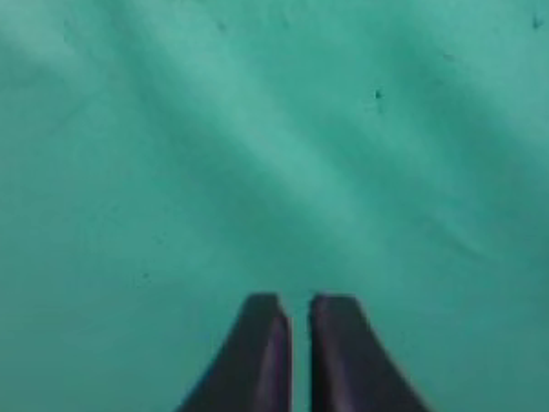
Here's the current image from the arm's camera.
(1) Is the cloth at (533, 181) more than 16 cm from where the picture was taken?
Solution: Yes.
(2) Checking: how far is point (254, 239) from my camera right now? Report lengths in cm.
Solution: Roughly 31.8 cm.
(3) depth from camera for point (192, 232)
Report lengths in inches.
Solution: Roughly 12.7 in.
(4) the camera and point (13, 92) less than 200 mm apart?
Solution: No.
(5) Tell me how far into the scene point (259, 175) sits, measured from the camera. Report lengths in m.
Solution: Roughly 0.315 m.
